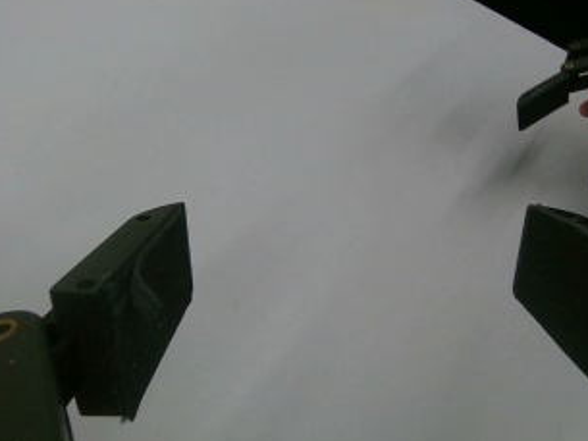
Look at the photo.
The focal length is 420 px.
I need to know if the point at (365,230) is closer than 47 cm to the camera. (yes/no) Yes
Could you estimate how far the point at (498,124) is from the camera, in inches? The point at (498,124) lies at roughly 13.9 in from the camera.
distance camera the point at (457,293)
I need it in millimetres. The point at (457,293) appears at a camera distance of 247 mm.
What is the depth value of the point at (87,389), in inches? In this image, the depth of the point at (87,389) is roughly 2.8 in.
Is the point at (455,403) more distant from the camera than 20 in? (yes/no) No
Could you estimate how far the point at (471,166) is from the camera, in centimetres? In this image, the depth of the point at (471,166) is roughly 31.5 cm.
